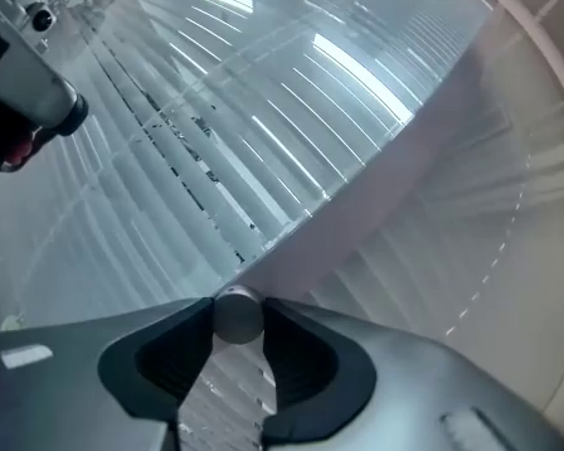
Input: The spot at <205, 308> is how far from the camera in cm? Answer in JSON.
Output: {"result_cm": 9.3}
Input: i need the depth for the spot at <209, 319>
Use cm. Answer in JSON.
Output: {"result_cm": 9.8}
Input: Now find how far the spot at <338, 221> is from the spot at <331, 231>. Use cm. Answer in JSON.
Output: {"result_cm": 0.8}
